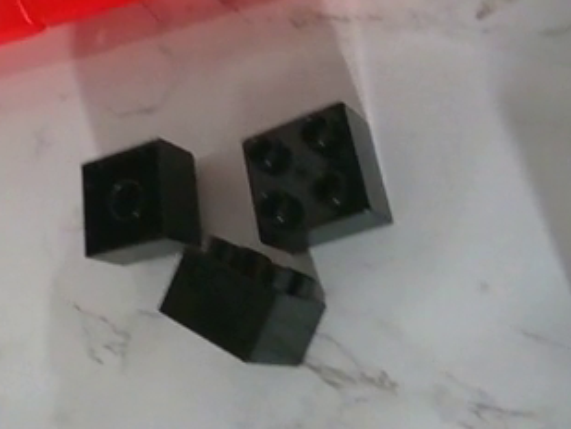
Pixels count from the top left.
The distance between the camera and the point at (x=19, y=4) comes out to 23.6 cm.
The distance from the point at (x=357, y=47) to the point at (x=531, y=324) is 9.1 cm.
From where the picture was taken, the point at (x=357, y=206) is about 18.9 cm away.
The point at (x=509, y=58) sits 20.0 cm from the camera.
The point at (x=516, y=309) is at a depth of 18.7 cm.
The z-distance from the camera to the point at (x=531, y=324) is 18.5 cm.
